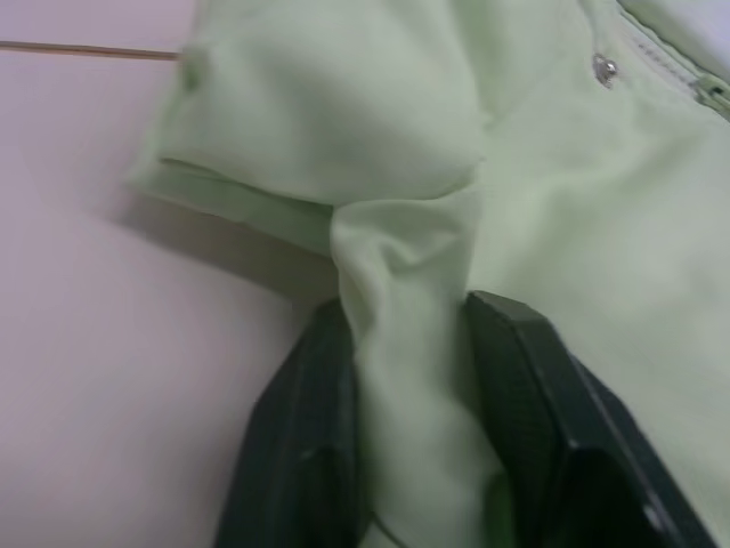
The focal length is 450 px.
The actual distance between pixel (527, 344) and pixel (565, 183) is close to 7.0cm.
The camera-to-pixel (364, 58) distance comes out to 8.2cm.
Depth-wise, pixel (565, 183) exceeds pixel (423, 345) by 3.7cm.
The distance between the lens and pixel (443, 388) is 8.2cm.
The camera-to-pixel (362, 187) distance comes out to 8.6cm.
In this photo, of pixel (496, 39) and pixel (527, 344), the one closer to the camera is pixel (527, 344).
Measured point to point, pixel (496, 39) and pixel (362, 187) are 6.2cm apart.
